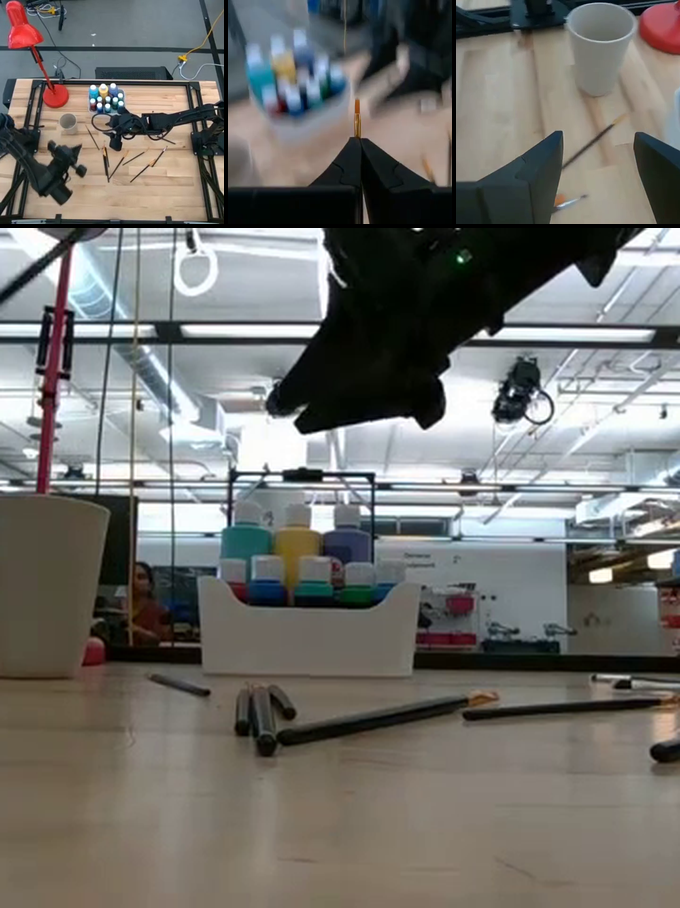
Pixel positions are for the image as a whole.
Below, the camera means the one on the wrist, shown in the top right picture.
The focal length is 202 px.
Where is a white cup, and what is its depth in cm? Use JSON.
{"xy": [598, 46], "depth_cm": 24.1}
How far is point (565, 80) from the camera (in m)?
0.36
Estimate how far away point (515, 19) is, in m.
0.42
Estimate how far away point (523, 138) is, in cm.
29.8
